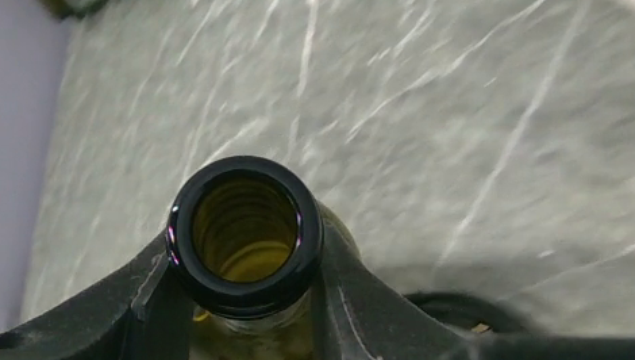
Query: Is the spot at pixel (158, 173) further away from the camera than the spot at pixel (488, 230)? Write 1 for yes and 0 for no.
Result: 1
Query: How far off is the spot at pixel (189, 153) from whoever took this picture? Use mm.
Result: 568
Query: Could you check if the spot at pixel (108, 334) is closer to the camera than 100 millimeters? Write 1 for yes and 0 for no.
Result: 1
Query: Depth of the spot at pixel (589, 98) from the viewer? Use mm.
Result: 317
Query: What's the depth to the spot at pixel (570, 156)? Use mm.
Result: 321
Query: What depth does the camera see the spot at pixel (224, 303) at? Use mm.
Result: 118
